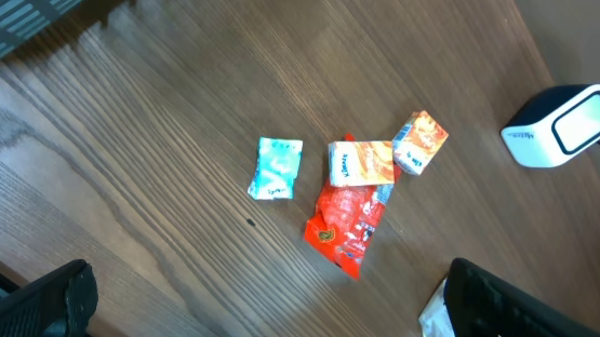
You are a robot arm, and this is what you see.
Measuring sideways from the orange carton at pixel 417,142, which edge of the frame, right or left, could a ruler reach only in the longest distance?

Left

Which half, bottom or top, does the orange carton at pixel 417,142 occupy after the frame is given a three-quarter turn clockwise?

Top

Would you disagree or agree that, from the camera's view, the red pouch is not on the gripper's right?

Disagree

